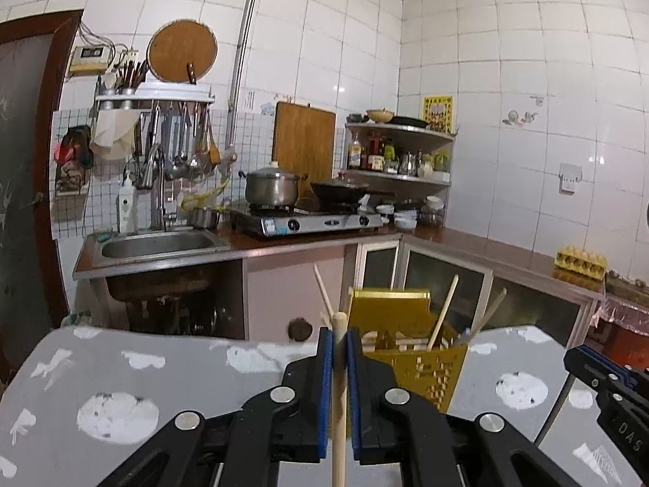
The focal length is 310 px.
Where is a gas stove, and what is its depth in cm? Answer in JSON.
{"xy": [304, 220], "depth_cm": 128.2}
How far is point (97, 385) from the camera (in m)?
0.304
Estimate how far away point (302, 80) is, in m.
1.601
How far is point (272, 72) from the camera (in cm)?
146.3
